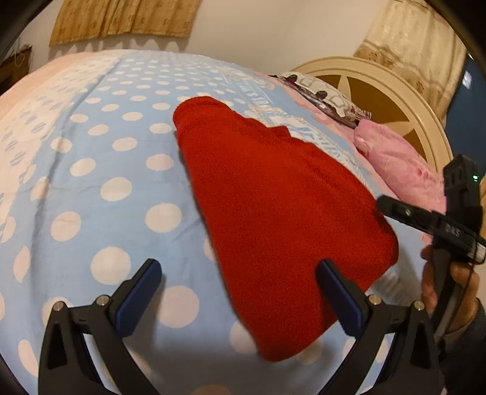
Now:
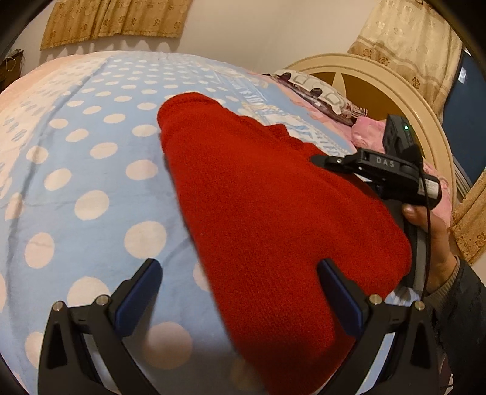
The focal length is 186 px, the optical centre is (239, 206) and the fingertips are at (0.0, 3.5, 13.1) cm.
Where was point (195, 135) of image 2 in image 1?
[206, 134]
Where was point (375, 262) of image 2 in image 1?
[362, 247]
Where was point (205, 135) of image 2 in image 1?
[215, 135]
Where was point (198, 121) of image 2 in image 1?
[209, 123]
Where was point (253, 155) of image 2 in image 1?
[256, 152]
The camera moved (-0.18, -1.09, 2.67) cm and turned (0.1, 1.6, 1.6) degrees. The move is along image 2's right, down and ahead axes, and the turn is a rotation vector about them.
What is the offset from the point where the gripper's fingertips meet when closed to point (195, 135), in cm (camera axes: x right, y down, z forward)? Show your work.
Match in image 1: (206, 134)
Lens distortion: small
With the camera's turn undone = (206, 134) rotated by (-0.1, -1.6, -1.6) degrees = (199, 135)
Shift in x = 199 − 195 = 4 px, too small to triangulate
Estimated depth ≈ 14.1 cm
Right of the camera ≈ -3.6 cm
Down from the camera ≈ -5.8 cm
Offset = (right, down, depth) − fingertips = (-3.6, -5.8, 14.1) − (0.0, 3.5, 13.1) = (-3.6, -9.3, 1.0) cm
Between the fingers? no
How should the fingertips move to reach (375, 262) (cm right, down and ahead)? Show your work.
Match in image 1: (362, 247)
Lens distortion: too large to triangulate
Estimated depth ≈ 11.3 cm
Right of the camera ≈ 10.8 cm
Down from the camera ≈ 4.4 cm
Offset = (right, down, depth) − fingertips = (10.8, 4.4, 11.3) − (0.0, 3.5, 13.1) = (10.8, 0.9, -1.8) cm
Between the fingers? no
